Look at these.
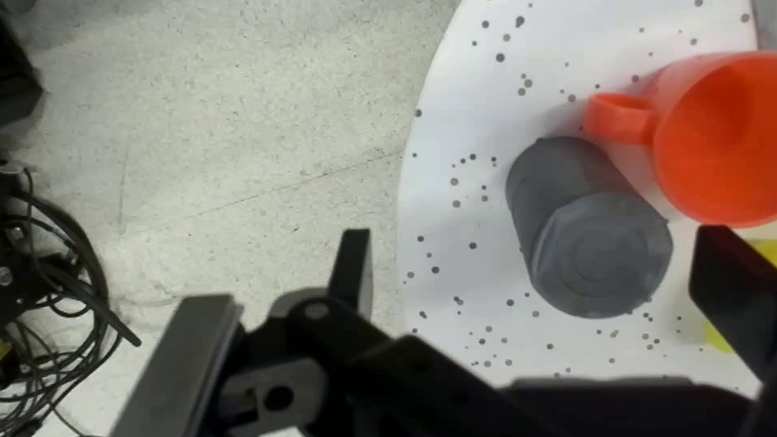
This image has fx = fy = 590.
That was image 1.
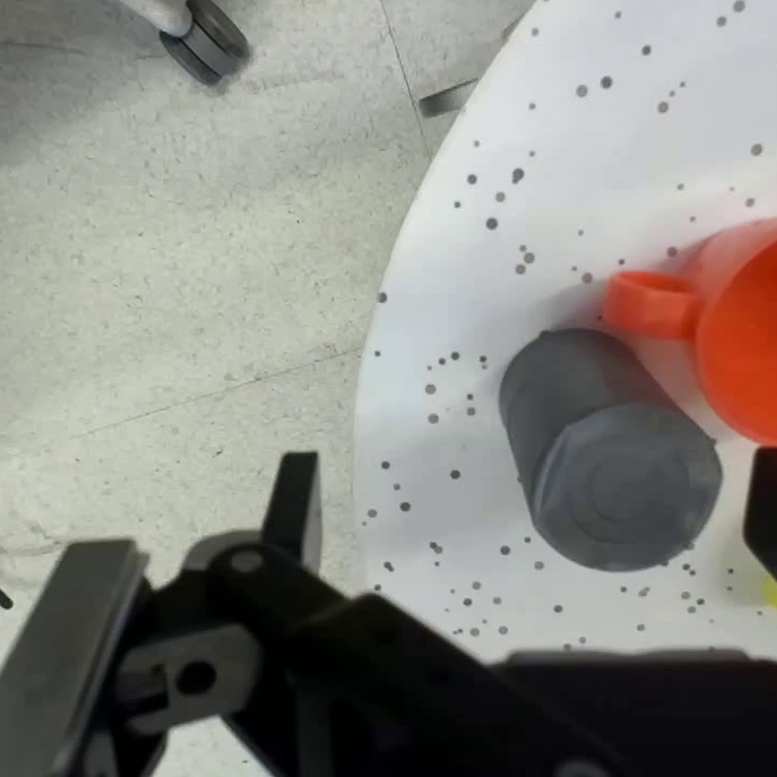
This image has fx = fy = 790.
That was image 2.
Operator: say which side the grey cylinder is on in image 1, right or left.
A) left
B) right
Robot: B) right
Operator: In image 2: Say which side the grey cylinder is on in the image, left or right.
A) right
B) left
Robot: A) right
